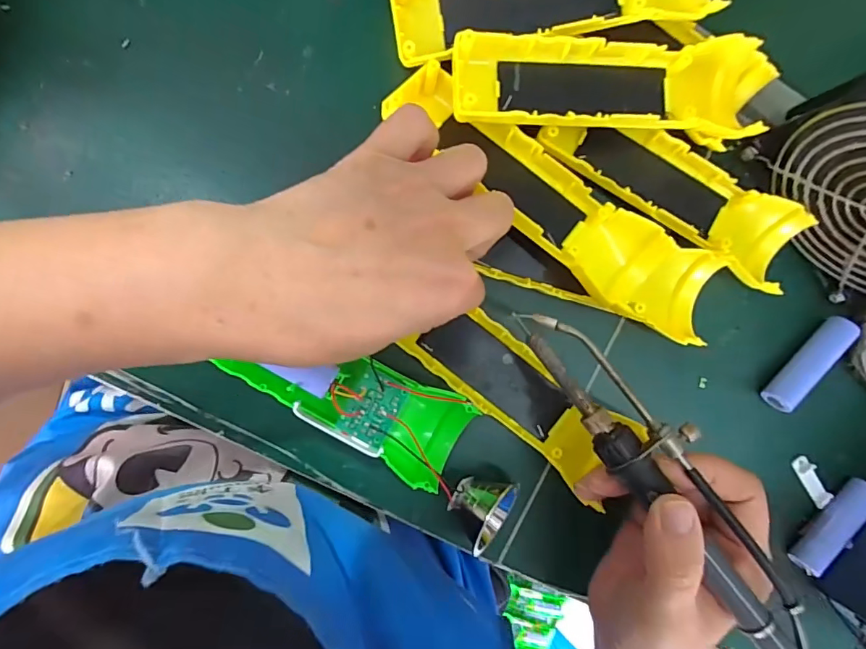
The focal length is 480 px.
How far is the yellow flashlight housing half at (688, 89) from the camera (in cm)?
25.2
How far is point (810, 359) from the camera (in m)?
0.283
